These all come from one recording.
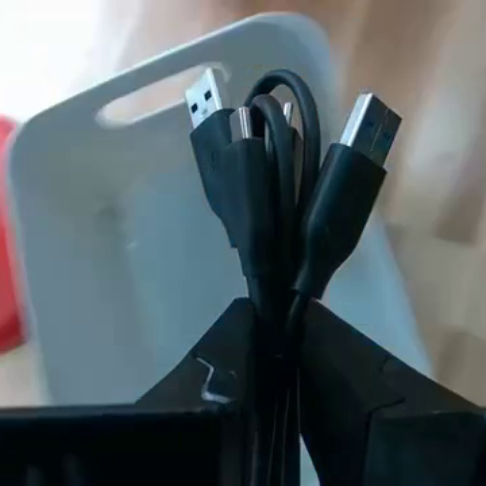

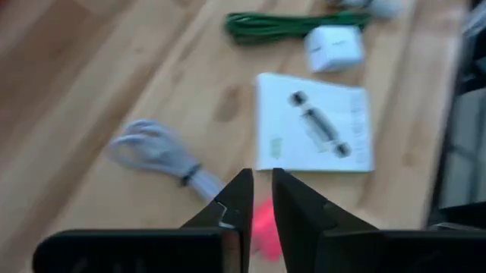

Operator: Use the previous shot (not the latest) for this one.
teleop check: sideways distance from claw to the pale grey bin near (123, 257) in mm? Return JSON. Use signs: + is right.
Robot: {"right_mm": -77}
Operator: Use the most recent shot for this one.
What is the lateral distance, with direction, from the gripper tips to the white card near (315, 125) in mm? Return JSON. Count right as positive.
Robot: {"right_mm": 55}
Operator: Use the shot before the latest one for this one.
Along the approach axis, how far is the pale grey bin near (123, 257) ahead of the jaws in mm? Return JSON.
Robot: {"value_mm": 123}
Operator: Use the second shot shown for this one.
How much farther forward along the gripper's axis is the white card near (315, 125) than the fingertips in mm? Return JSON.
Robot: {"value_mm": 121}
